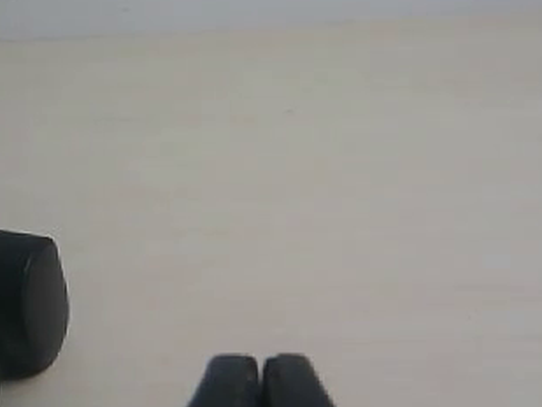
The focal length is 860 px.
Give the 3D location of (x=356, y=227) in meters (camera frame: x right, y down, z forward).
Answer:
(0.046, 0.013, 0.459)

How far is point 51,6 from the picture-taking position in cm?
63.8

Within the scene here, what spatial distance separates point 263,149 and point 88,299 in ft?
0.52

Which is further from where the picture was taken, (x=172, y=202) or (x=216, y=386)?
(x=172, y=202)

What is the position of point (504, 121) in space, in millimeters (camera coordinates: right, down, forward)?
(147, -52, 547)

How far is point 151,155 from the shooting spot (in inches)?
20.57

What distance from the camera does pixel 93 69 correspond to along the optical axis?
62.0 centimetres

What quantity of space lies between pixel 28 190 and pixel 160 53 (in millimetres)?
187

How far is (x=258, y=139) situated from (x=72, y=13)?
0.20 meters

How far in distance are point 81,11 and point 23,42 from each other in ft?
0.18

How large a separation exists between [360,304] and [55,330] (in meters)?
0.14

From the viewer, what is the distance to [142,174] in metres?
0.51

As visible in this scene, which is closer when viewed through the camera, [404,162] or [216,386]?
[216,386]

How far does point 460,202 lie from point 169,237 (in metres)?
0.16

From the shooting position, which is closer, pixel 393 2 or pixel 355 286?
pixel 355 286

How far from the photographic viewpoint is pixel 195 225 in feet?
1.52

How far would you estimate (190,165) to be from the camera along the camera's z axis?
0.51m

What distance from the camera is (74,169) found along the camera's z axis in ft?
1.68

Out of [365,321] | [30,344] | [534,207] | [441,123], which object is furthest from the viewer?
[441,123]

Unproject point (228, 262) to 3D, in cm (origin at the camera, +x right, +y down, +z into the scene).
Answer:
(-2.1, 3.0, 43.6)

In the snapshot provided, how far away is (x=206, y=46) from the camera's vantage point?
649mm

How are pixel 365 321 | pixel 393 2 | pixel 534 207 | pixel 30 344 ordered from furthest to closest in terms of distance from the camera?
pixel 393 2
pixel 534 207
pixel 365 321
pixel 30 344

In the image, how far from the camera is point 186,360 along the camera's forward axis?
1.249ft
